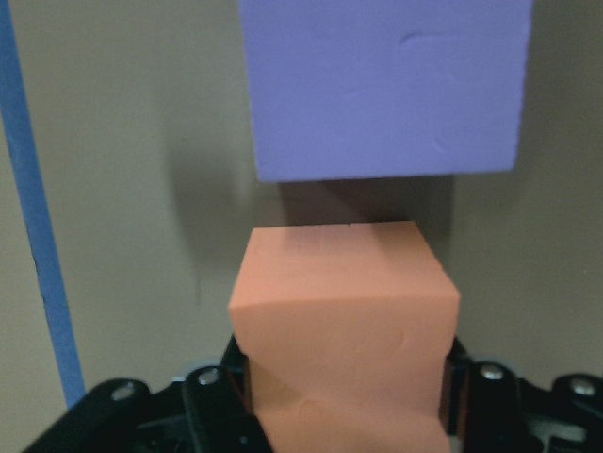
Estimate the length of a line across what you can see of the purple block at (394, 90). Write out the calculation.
Physical size: about 5.9 cm
Endpoints: (250, 90), (522, 90)
Size in pixels = 522 - 250 = 272 px
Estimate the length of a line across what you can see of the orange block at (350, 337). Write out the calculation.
Physical size: about 5.8 cm
Endpoints: (236, 337), (452, 337)
Size in pixels = 452 - 236 = 216 px
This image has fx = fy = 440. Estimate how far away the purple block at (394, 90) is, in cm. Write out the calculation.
Depth = focal length * physical size / size in pixels = 440 * 5.9 / 272 = 9.5 cm
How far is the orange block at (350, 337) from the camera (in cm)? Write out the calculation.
Depth = focal length * physical size / size in pixels = 440 * 5.8 / 216 = 11.8 cm
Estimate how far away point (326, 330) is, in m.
0.117
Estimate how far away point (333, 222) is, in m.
0.170
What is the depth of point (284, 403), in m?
0.090
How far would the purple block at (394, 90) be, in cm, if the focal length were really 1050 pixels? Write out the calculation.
Depth = focal length * physical size / size in pixels = 1050 * 5.9 / 272 = 22.8 cm
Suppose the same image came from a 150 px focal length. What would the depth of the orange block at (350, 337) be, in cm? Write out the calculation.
Depth = focal length * physical size / size in pixels = 150 * 5.8 / 216 = 4.0 cm
